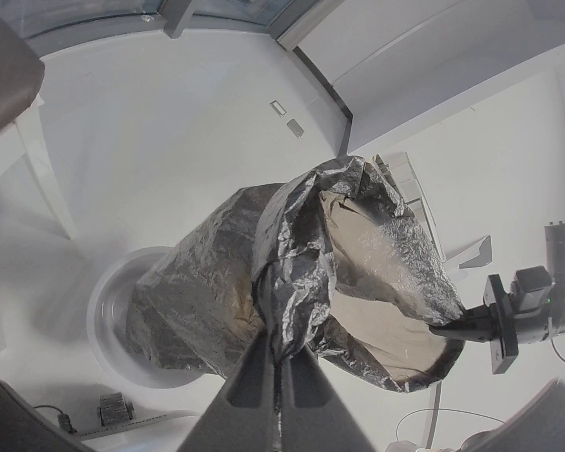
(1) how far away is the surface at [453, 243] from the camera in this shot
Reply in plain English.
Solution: I'd estimate 2.83 m.
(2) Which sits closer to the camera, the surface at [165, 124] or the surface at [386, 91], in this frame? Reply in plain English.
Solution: The surface at [165, 124], I think.
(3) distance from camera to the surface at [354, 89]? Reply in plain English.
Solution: Roughly 2.08 m from the viewpoint.
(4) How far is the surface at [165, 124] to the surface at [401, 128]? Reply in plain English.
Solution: Approximately 1.45 m.
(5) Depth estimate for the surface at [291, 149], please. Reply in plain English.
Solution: Its depth is about 1.12 m.
